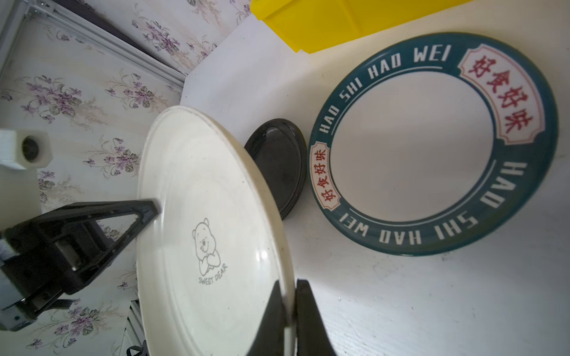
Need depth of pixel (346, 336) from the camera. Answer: 18.4 centimetres
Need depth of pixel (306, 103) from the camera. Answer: 28.2 centimetres
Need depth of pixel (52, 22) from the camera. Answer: 54.5 centimetres
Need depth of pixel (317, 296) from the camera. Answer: 21.2 centimetres
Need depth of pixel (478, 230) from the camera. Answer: 12.7 centimetres
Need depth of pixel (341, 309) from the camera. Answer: 19.3 centimetres
